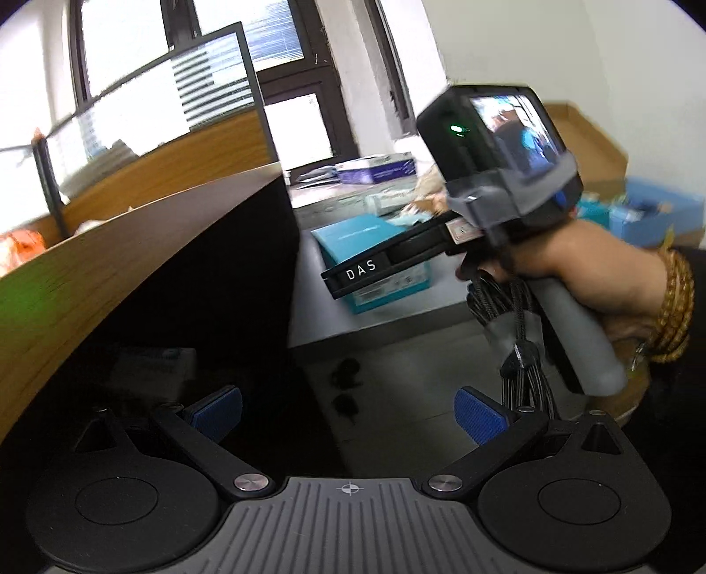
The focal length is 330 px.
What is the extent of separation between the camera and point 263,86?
4.205ft

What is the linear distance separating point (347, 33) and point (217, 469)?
66.05 inches

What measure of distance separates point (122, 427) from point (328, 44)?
5.620 ft

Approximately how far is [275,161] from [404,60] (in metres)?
0.577

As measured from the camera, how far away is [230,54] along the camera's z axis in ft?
1.637

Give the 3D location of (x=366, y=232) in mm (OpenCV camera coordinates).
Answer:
(18, -86, 371)

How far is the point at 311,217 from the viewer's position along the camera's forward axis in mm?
716

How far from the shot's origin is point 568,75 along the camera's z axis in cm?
58.2

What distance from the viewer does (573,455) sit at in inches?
2.37

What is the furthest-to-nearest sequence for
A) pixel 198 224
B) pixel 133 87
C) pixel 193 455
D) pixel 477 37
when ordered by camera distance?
pixel 477 37
pixel 133 87
pixel 198 224
pixel 193 455

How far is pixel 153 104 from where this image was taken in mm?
523

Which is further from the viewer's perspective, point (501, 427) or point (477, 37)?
point (477, 37)

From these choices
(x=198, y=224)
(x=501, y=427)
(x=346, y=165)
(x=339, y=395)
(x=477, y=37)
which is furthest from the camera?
(x=346, y=165)

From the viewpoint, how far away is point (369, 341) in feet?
1.019

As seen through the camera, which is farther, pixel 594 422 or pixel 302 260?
pixel 302 260

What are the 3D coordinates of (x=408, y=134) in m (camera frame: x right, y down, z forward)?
(0.245, -0.731, 1.242)

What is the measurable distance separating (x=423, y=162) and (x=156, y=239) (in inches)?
39.89

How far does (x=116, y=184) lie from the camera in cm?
58.2

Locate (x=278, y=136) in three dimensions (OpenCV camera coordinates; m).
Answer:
(-0.348, -0.833, 1.424)

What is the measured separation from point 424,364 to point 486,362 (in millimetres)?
72

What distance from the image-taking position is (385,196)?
0.619 metres

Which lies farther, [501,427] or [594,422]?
[501,427]

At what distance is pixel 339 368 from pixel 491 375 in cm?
16.9
